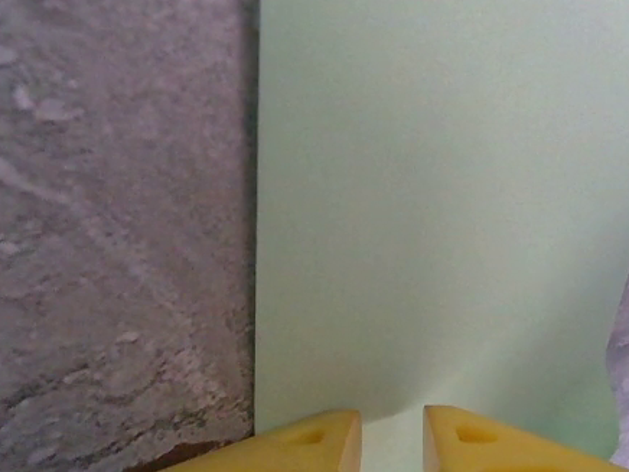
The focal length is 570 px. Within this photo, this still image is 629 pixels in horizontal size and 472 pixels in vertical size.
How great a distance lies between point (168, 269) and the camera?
0.06 meters

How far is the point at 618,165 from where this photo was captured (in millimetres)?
106

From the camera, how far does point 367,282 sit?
0.263ft

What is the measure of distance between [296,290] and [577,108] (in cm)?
5.8

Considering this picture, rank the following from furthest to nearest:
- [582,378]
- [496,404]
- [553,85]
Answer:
1. [582,378]
2. [496,404]
3. [553,85]

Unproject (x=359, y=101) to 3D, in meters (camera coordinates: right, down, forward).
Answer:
(0.005, -0.016, 0.068)

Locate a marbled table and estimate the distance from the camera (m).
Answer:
[68, 211], 0.056 m

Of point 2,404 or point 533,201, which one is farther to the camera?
point 533,201

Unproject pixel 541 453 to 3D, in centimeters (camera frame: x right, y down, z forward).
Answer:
(2.9, 2.8, 6.9)

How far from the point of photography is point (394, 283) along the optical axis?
83 mm

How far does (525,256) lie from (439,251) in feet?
0.08

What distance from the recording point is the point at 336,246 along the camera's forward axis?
2.94 inches

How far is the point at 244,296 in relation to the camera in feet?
0.23

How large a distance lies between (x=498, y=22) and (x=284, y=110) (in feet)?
0.11

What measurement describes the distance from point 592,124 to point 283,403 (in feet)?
0.23

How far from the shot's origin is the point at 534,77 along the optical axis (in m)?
0.08

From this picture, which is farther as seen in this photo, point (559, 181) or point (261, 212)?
point (559, 181)

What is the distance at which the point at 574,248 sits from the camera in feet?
0.36
